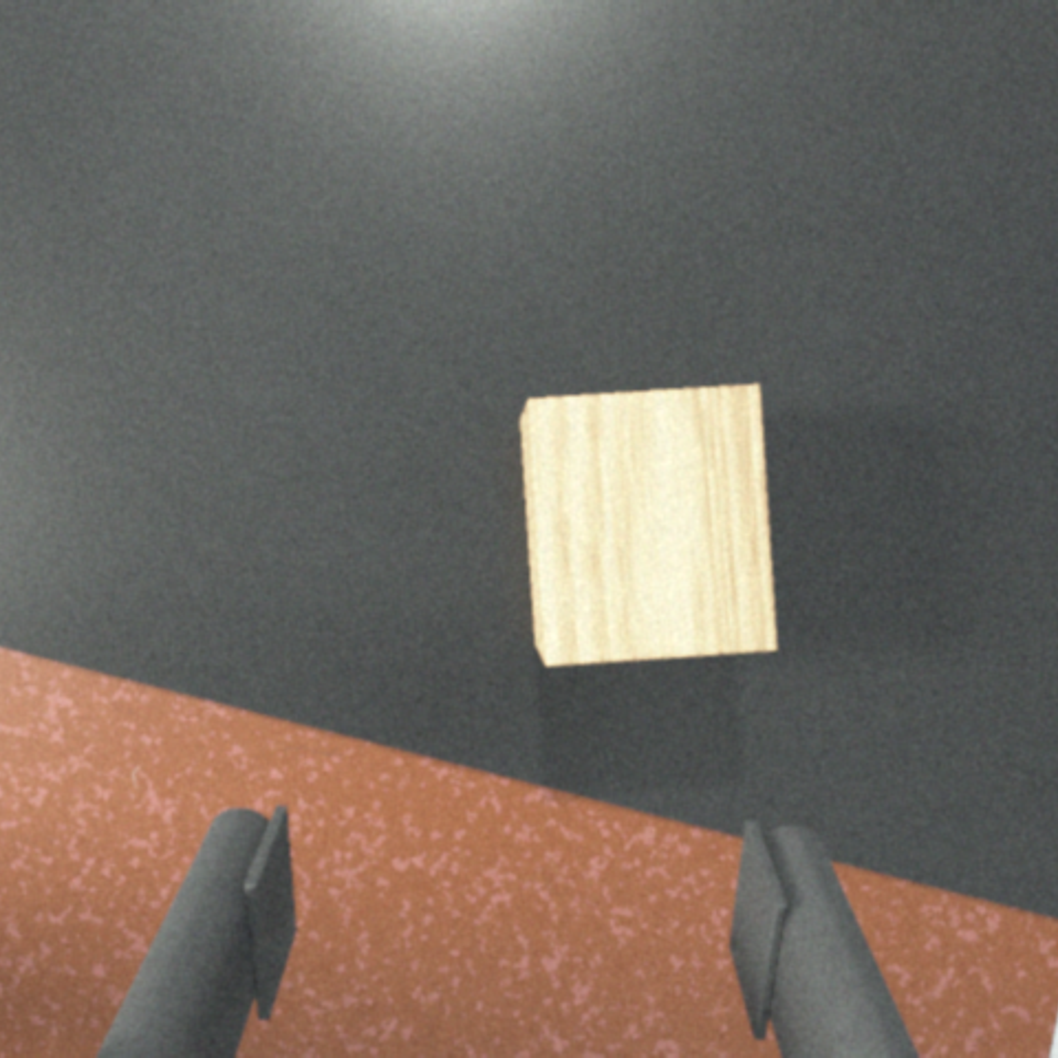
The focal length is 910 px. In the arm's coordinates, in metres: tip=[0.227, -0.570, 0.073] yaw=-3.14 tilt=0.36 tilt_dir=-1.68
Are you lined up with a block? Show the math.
Block: at (649, 525)
Where the gripper would land: (495, 703)
Error right in the image ~ 0.036 m
Error up in the image ~ 0.054 m
Image right, in the arm's axes = (cos(yaw), sin(yaw)) = (cos(-3.14), sin(-3.14)) = (-1.000, -0.002)
Image up, in the arm's axes = (-sin(yaw), cos(yaw)) = (0.002, -1.000)
Move = error right * image right + error up * image up = 0.036 * (-1.000, -0.002) + 0.054 * (0.002, -1.000) = (-0.036, -0.054) m
Target = tip + move = (0.227, -0.570) + (-0.036, -0.054) = (0.191, -0.624) m
Distance to move = sqrt((-0.036)**2 + (-0.054)**2) = 0.065 m
Lined up (within 0.02 m)? 0.065 >= 0.02, so no
